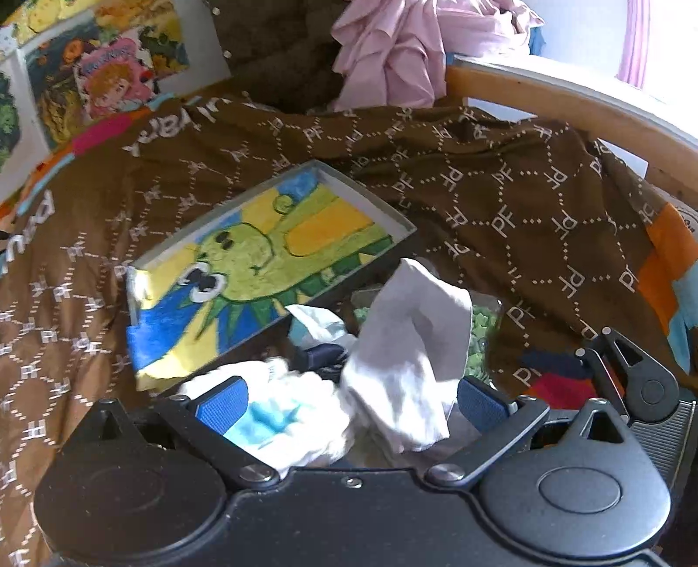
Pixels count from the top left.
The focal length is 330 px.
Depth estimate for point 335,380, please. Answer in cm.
around 21.8 centimeters
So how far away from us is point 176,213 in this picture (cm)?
around 47.2 centimeters
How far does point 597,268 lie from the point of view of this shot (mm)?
around 269 millimeters
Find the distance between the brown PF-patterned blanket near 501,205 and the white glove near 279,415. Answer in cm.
around 32.8 centimeters
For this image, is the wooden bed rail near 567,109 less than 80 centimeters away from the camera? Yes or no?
yes
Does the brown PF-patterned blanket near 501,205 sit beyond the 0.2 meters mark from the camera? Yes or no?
yes
